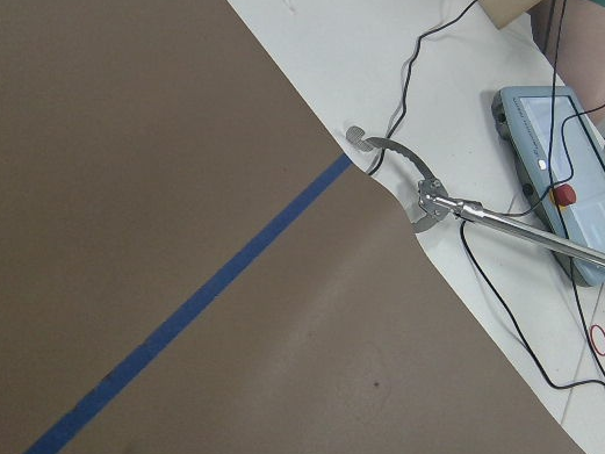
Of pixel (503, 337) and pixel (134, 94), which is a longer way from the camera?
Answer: Pixel (503, 337).
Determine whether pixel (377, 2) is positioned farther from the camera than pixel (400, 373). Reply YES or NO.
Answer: YES.
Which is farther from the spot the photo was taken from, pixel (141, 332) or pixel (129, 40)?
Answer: Pixel (129, 40).
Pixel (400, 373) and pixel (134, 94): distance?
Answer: 249 millimeters.
